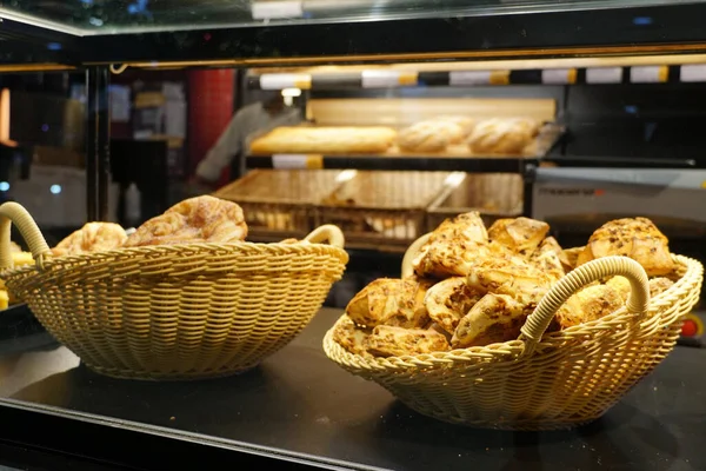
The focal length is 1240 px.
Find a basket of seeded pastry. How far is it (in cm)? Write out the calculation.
Position in the image: (518, 323)
Edge pixels: (324, 347), (698, 294)
Apparent size = sqrt((698 - 324)**2 + (347 - 294)**2) = 378 px
True size ~ 43.8 cm
Distance from the camera = focal length * true size / apparent size = 1240 * 43.8 / 378 = 143.7 cm
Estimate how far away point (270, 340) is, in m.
1.67
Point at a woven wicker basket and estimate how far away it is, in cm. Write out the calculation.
Position in the image: (543, 360)
Edge pixels: (348, 371), (694, 304)
Apparent size = sqrt((694 - 348)**2 + (371 - 304)**2) = 352 px
True size ~ 40.1 cm
Distance from the camera = focal length * true size / apparent size = 1240 * 40.1 / 352 = 141.3 cm
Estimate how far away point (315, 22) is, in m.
1.65
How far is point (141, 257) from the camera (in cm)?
155.0
